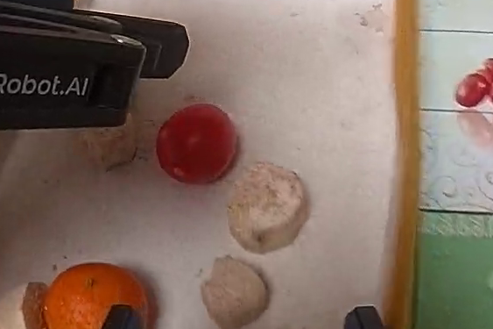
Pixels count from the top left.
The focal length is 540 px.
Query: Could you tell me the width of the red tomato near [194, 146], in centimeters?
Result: 3.1 centimeters
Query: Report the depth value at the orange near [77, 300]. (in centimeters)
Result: 16.7 centimeters
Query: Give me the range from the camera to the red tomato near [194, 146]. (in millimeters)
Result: 200 millimeters
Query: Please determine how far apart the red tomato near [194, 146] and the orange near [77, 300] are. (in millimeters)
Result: 71 millimeters
